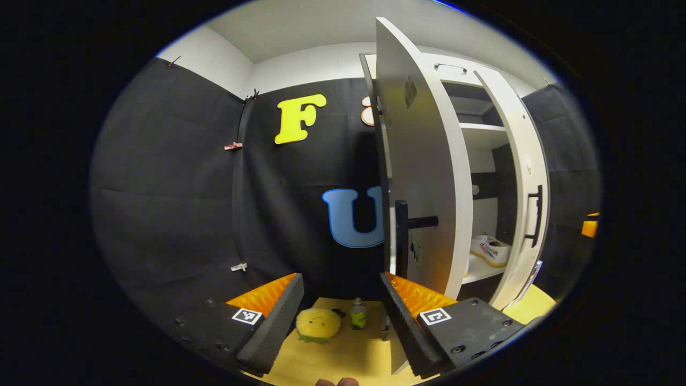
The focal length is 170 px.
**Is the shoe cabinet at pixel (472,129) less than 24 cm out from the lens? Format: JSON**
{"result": false}

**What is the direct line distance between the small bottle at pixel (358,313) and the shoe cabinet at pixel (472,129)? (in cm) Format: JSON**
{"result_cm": 78}

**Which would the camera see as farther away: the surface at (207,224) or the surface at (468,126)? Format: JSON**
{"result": "surface at (207,224)"}

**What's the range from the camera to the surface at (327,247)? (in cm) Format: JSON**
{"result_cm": 78}

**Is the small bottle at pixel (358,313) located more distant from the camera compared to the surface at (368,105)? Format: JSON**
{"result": false}

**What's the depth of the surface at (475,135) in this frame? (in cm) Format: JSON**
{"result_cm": 38}

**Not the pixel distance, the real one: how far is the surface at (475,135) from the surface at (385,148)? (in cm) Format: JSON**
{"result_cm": 33}

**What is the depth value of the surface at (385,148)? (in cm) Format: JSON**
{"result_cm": 36}

